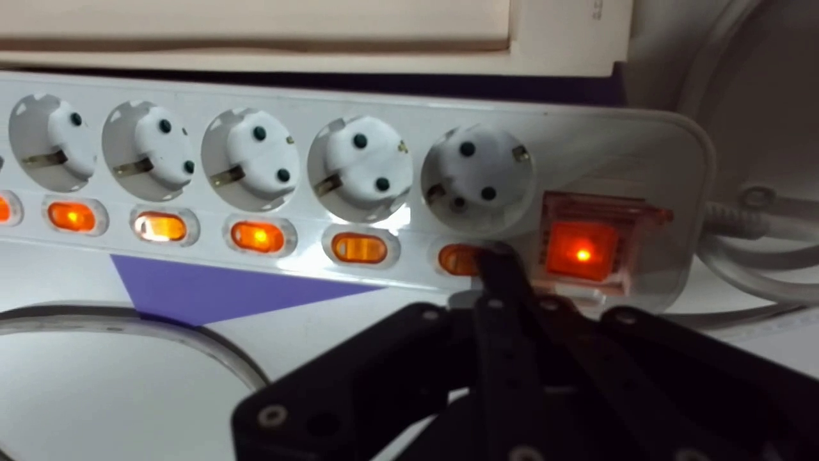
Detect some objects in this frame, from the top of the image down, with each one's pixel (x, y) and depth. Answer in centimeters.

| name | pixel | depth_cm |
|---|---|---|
| beige box | [571, 38] | 15.7 |
| white power strip | [384, 184] | 19.0 |
| white power cable | [712, 250] | 18.4 |
| purple paper | [190, 294] | 24.4 |

